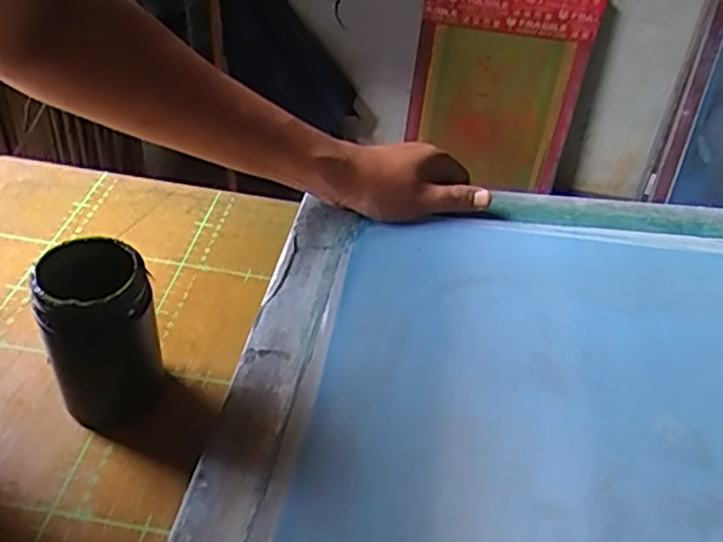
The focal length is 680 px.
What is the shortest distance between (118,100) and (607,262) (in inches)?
13.78

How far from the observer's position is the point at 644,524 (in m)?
0.326

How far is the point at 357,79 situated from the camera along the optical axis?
2012 millimetres

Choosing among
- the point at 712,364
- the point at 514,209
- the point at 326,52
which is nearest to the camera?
the point at 712,364

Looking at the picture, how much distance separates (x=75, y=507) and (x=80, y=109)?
0.839 ft

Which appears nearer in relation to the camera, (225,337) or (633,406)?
(633,406)

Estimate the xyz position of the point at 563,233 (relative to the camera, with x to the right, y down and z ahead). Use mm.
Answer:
(148, -27, 496)

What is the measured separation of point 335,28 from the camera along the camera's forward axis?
1.935m

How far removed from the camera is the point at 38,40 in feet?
1.394

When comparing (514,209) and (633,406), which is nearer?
(633,406)

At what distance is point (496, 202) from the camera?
0.521 meters

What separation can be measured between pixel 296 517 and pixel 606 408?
0.179m

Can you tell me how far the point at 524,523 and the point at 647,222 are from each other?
0.266 metres

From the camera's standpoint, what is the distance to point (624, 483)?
342mm

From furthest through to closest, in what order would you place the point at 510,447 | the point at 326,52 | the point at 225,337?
1. the point at 326,52
2. the point at 225,337
3. the point at 510,447

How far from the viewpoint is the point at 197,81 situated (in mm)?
460

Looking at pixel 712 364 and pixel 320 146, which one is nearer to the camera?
pixel 712 364

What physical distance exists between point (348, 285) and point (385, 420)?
111 mm

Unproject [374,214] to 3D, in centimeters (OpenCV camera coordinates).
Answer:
(1.0, -4.2, 50.2)

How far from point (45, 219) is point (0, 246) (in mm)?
42

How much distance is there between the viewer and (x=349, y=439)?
14.60 inches

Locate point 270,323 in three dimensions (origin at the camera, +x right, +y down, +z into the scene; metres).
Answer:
(-0.058, 0.033, 0.432)

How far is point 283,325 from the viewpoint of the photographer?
1.411 feet
